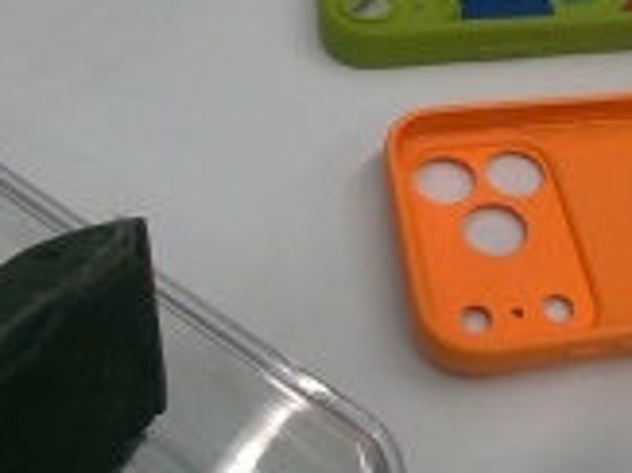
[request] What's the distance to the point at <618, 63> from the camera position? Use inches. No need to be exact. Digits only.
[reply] 10
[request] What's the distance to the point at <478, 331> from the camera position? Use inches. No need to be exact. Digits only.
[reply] 8
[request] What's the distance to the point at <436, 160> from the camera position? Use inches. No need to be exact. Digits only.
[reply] 9
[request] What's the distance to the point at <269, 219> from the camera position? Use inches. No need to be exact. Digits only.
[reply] 9
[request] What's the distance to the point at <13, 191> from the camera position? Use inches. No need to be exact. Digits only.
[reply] 9
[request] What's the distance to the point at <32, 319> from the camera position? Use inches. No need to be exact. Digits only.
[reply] 3
